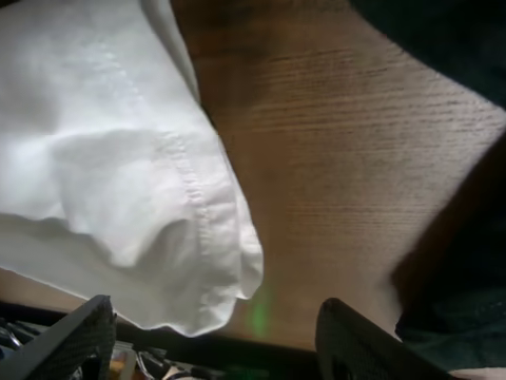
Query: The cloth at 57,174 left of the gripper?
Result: Yes.
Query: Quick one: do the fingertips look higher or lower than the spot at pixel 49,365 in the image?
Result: Higher.
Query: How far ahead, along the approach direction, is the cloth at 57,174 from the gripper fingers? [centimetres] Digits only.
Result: 5.7
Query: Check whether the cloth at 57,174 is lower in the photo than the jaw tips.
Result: No.
